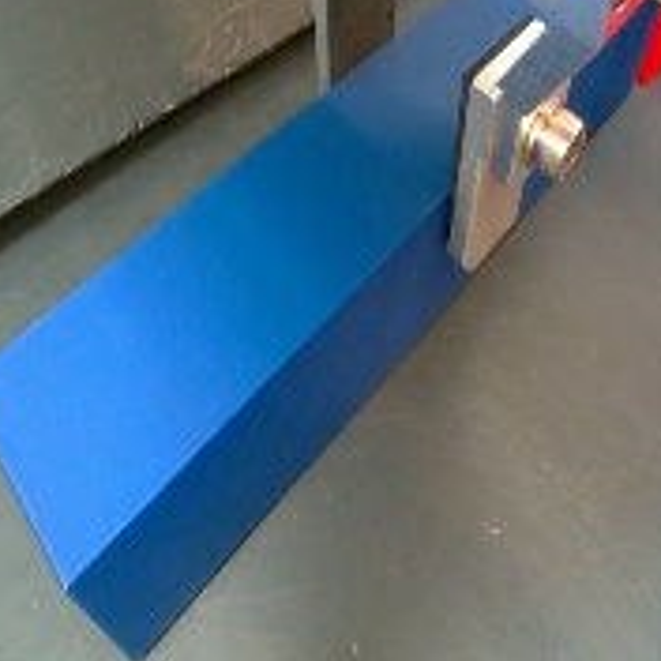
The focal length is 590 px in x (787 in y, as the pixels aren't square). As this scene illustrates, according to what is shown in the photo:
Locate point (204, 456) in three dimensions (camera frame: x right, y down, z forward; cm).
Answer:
(-2.4, 1.8, 11.8)

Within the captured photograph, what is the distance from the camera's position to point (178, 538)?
0.13m

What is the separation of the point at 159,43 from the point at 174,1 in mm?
11

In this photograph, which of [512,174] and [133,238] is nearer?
[512,174]

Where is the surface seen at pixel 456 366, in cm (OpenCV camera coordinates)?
(3.3, 0.7, 15.1)

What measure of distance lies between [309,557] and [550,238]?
98mm

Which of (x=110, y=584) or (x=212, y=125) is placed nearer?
(x=110, y=584)

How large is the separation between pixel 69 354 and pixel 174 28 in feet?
0.30

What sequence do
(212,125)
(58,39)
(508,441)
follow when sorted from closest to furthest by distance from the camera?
(508,441), (58,39), (212,125)

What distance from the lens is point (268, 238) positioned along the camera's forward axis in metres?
0.14

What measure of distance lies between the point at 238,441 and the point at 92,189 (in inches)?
3.48

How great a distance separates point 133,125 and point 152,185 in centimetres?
1.4

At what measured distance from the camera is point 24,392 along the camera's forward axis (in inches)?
4.74

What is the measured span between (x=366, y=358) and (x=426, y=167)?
0.04 metres

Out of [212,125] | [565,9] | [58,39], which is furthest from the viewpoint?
[212,125]

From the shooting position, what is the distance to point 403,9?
218 millimetres

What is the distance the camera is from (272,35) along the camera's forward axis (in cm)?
19.4

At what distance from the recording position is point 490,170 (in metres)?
0.13

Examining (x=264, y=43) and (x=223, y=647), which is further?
(x=264, y=43)

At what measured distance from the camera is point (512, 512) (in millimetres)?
134

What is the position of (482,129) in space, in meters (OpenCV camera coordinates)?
(0.033, -0.033, 0.125)

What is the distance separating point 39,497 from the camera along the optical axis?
11.1 cm

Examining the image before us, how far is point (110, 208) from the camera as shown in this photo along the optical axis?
0.574 feet
